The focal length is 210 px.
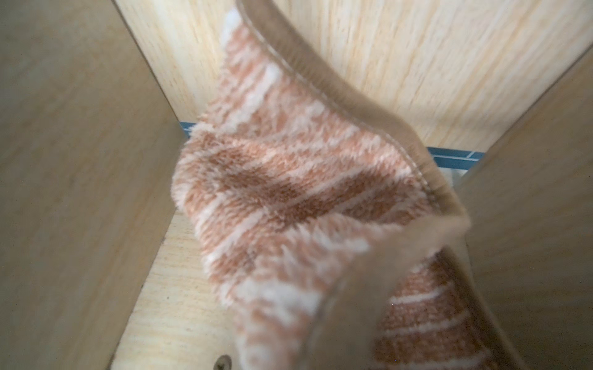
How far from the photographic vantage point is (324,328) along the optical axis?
7.3cm

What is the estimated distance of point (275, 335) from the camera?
57 millimetres

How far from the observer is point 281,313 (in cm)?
5.5

